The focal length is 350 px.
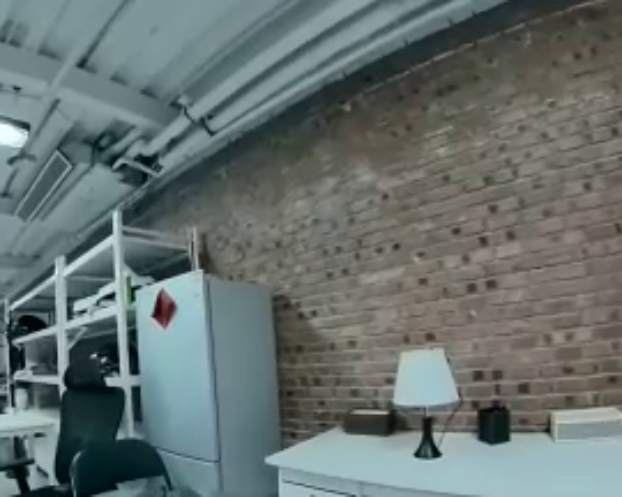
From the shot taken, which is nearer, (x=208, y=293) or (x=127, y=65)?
(x=208, y=293)

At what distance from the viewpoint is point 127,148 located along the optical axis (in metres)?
2.219

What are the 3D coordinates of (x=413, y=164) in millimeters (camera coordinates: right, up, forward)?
(478, 386, 1715)

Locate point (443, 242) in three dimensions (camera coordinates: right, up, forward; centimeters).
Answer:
(57.1, 3.4, 159.6)

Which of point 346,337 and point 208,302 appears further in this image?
point 346,337

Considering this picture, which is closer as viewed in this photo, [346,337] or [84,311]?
[346,337]

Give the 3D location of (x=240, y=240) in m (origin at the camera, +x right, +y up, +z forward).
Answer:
(-0.419, 0.056, 2.134)

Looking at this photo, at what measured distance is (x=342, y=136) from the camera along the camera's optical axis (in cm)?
191.5

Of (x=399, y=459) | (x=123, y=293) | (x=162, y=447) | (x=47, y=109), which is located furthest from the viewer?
(x=47, y=109)

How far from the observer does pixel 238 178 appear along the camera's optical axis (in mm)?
2222

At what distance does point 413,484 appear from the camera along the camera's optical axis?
0.904 metres

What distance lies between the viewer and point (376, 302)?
168.6 centimetres

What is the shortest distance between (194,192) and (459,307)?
180.8 cm

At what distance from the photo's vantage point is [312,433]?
1683 millimetres

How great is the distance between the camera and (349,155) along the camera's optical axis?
187.9 cm

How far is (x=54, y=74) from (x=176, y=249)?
1.288 m

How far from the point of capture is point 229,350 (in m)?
1.467

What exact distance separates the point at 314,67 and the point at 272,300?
4.070 ft

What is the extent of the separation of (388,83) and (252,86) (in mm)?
696

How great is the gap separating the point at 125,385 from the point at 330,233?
1.320 meters

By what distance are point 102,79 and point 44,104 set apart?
1.283ft

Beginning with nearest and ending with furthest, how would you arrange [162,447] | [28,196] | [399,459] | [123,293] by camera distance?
[399,459] < [162,447] < [123,293] < [28,196]

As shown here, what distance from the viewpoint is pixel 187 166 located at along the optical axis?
8.136ft
